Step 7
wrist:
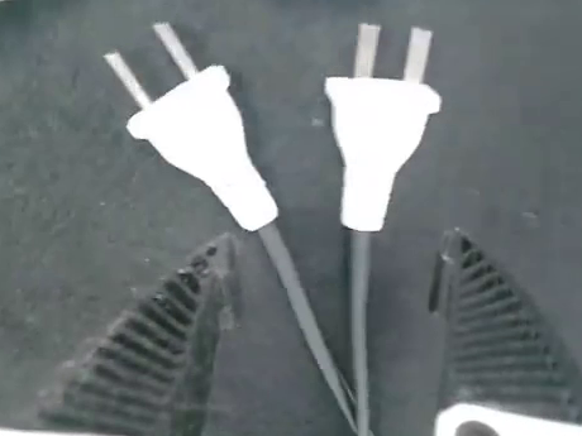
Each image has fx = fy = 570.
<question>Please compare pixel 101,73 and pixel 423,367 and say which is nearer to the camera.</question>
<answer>pixel 101,73</answer>
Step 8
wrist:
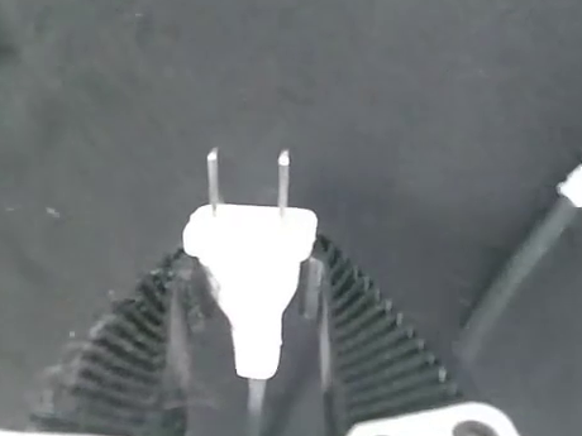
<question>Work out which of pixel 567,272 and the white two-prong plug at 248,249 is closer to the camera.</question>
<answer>white two-prong plug at 248,249</answer>
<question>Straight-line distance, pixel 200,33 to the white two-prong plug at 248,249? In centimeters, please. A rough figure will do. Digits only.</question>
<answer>6</answer>
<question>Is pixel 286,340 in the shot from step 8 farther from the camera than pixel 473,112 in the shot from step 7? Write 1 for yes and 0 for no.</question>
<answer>1</answer>
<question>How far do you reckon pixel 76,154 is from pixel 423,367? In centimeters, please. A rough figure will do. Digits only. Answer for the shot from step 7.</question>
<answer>12</answer>
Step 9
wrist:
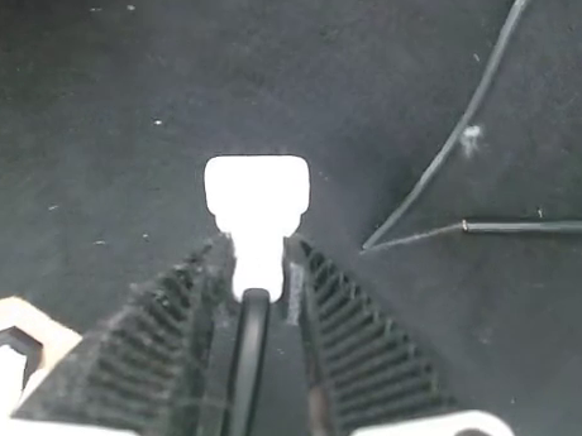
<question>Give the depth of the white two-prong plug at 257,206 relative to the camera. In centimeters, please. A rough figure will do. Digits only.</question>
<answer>13</answer>
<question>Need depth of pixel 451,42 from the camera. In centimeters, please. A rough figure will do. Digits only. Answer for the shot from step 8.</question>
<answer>15</answer>
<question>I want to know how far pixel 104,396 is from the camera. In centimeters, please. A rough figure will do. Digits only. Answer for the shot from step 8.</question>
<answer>9</answer>
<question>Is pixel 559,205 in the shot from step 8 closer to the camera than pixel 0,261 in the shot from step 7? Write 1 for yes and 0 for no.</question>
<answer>0</answer>
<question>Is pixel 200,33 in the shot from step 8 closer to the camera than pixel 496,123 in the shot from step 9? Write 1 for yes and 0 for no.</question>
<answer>1</answer>
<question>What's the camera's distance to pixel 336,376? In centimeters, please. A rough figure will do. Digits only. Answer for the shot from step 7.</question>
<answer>17</answer>
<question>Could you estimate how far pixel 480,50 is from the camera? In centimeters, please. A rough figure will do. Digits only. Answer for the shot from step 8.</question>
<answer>15</answer>
